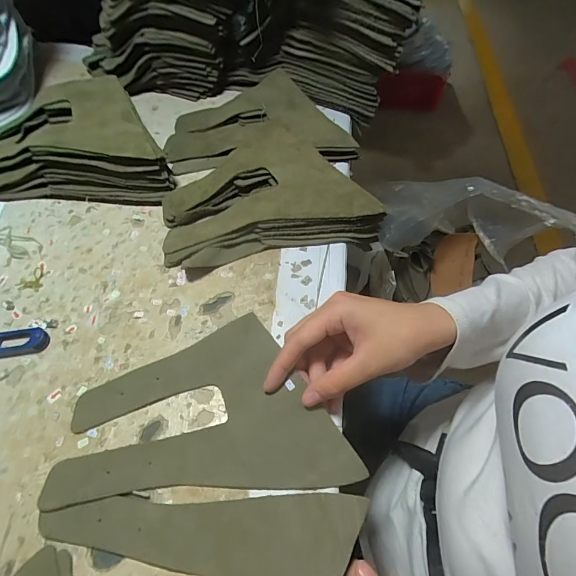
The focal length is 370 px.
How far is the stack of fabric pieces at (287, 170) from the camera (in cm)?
41.8
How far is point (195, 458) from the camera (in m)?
0.276
